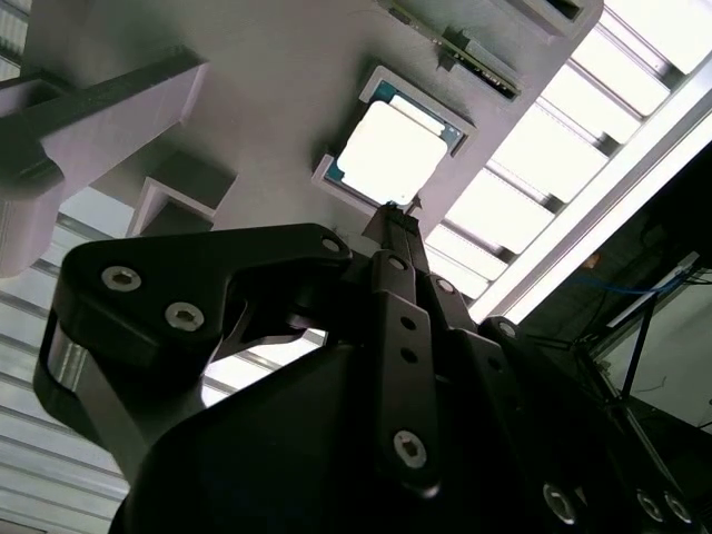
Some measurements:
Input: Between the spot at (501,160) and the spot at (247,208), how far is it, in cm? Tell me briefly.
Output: 14.1 centimeters
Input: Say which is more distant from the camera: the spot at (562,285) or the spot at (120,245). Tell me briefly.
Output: The spot at (562,285) is further.
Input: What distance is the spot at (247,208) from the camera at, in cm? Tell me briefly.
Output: The spot at (247,208) sits about 24.4 centimeters away.
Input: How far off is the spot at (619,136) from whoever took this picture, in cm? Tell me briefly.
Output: The spot at (619,136) sits about 22.8 centimeters away.
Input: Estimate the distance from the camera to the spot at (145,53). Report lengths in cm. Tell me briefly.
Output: Maybe 20.3 centimeters.
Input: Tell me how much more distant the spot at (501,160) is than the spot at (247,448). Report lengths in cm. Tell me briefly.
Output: Depth difference is 17.5 centimeters.
